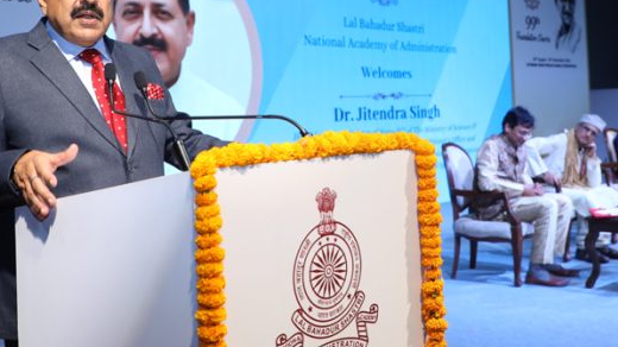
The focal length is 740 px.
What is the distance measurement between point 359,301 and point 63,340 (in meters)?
0.50

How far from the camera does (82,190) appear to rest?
1.30 m

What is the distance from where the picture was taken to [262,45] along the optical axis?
6.37m

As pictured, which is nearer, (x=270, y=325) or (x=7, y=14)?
(x=270, y=325)

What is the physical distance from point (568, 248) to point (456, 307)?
1712mm

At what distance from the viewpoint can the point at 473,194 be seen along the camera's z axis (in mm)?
5006

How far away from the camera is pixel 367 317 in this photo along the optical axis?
132 centimetres

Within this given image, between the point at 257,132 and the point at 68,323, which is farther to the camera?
the point at 257,132

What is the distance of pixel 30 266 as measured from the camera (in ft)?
3.50

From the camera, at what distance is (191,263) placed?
3.61 feet

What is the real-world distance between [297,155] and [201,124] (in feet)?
15.3

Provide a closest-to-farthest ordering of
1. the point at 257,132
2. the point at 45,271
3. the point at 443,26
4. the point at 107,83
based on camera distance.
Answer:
the point at 45,271 → the point at 107,83 → the point at 257,132 → the point at 443,26

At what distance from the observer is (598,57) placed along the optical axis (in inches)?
473

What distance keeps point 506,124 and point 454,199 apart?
0.63 metres

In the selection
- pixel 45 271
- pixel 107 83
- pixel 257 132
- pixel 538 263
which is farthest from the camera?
pixel 257 132

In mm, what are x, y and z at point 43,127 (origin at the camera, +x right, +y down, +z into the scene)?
(-466, -80, 1301)

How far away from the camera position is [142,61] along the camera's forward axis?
1.56m

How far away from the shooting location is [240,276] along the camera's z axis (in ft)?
3.76

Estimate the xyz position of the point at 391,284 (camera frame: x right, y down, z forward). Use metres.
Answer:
(0.15, 0.20, 1.37)

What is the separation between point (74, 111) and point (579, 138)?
501cm

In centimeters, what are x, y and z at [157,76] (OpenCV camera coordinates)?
(-32, -20, 156)

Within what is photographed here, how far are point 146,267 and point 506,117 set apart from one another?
172 inches

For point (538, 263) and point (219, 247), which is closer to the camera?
point (219, 247)
